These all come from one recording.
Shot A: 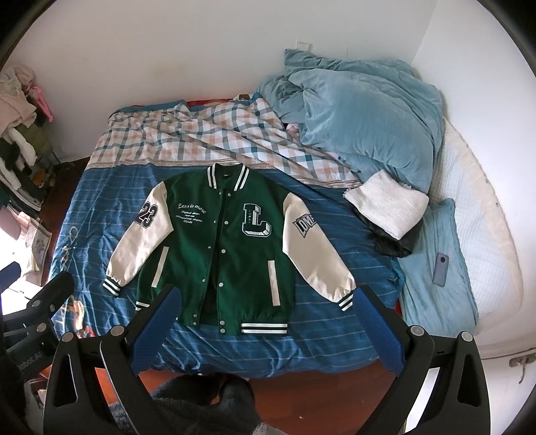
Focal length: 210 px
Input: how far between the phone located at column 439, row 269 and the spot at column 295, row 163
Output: 31.1 inches
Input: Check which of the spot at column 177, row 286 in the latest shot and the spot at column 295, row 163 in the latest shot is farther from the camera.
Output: The spot at column 295, row 163 in the latest shot, I'd say.
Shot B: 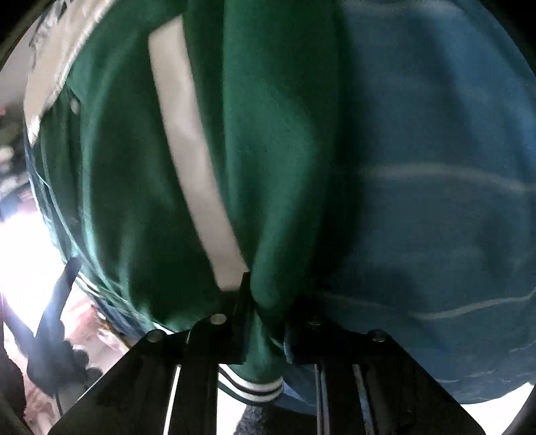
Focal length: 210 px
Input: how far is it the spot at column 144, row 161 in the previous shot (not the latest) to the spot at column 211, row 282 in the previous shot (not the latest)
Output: ~26.8 inches
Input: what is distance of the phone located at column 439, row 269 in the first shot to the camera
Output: Somewhere near 25.0 inches.
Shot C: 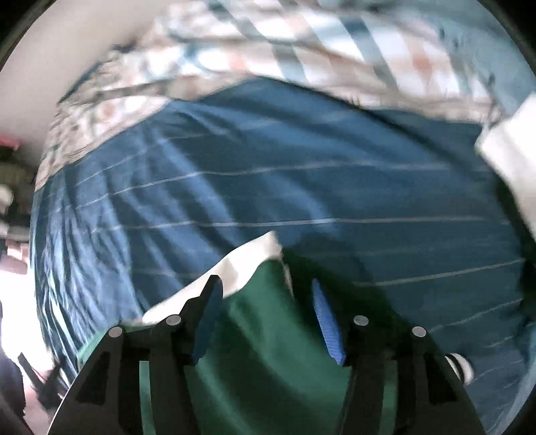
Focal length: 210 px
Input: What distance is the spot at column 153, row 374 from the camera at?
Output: 1.9 inches, roughly.
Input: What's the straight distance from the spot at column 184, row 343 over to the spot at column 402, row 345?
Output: Straight line: 3.6 inches.
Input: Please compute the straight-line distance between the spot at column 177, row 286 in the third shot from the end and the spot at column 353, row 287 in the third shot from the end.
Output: They're about 22.8 inches apart.
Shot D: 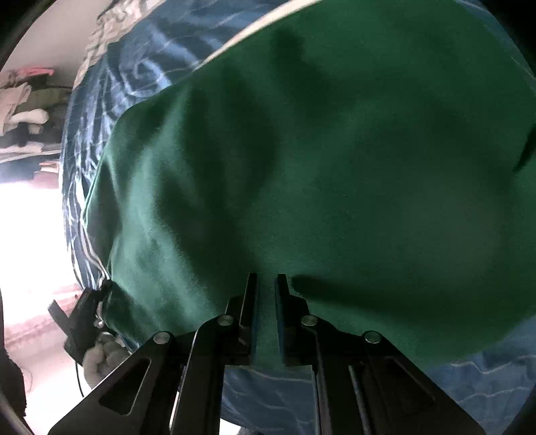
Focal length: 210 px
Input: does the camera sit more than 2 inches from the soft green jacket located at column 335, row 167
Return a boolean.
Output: True
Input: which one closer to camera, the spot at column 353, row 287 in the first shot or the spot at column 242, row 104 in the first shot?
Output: Closer: the spot at column 353, row 287 in the first shot
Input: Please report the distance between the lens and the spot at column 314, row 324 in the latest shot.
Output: Close to 2.9 inches.
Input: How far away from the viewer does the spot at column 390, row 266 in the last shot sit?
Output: It's 3.7 inches away.
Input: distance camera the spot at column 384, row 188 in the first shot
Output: Estimated at 28.9 inches.
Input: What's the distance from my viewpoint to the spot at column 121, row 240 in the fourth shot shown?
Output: The camera is 6.5 inches from the spot at column 121, row 240 in the fourth shot shown.
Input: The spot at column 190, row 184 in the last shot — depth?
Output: It's roughly 4.9 inches from the lens.
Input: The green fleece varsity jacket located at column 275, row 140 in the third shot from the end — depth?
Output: The camera is 2.5 inches from the green fleece varsity jacket located at column 275, row 140 in the third shot from the end.
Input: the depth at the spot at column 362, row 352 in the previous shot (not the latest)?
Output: I'd say 2.4 inches.
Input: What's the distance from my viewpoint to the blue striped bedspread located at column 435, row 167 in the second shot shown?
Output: Roughly 2.0 inches.
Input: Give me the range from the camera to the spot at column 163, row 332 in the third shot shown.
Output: About 2.8 inches from the camera.
